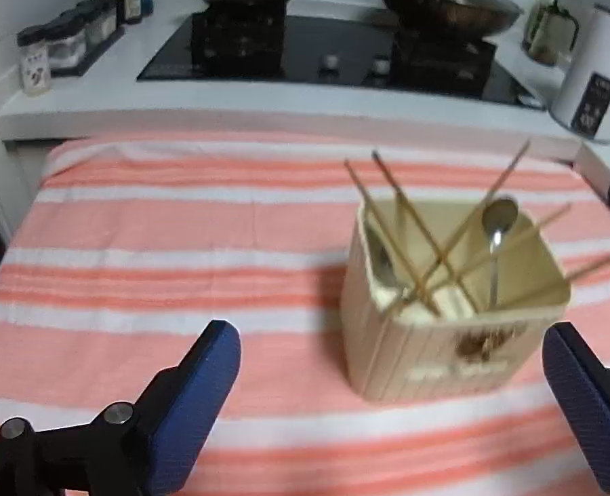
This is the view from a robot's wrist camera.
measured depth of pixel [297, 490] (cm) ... 28.5
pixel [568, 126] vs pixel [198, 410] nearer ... pixel [198, 410]
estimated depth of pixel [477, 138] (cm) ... 60.6
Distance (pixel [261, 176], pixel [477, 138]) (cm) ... 34.4
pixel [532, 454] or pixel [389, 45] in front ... pixel [532, 454]
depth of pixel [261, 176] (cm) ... 54.7
